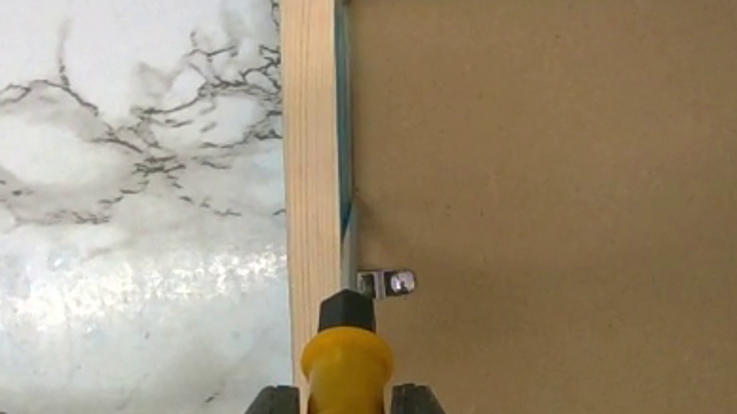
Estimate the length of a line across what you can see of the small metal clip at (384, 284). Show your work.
Actual size ≈ 1.6 cm
Opposite edges: (358, 284), (415, 284)
Size in pixels = 415 - 358 = 57 px
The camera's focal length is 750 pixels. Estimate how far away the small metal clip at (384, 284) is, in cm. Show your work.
Depth = focal length · actual size / size in pixels = 750 · 1.6 / 57 = 21.1 cm
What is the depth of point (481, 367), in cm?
20.4
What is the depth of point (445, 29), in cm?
19.1
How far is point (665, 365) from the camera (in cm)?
19.8
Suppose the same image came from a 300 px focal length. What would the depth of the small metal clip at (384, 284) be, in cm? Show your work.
Depth = focal length · actual size / size in pixels = 300 · 1.6 / 57 = 8.4 cm
